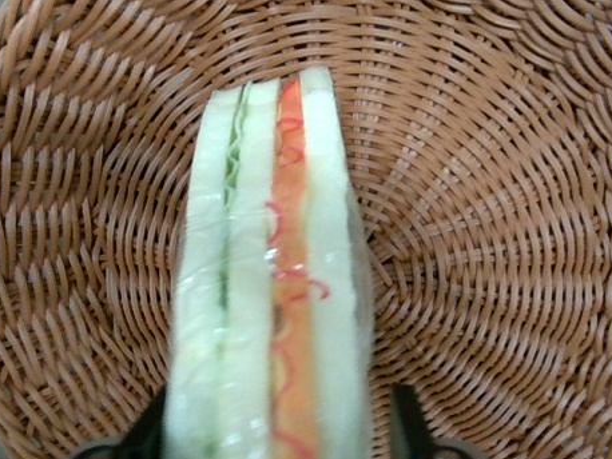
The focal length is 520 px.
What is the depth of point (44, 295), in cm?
21.3
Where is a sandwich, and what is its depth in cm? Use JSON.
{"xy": [266, 314], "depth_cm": 14.0}
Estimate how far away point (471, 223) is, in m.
0.207
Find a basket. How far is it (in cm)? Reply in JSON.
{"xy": [540, 180], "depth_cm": 20.1}
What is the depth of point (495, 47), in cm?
19.8
